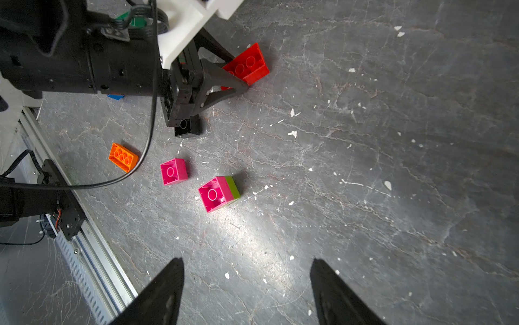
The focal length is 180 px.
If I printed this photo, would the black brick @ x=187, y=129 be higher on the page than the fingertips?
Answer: Yes.
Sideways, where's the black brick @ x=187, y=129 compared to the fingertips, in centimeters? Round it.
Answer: 10 centimeters to the left.
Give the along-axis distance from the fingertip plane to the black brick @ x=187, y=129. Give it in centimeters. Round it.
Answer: Roughly 20 centimeters.
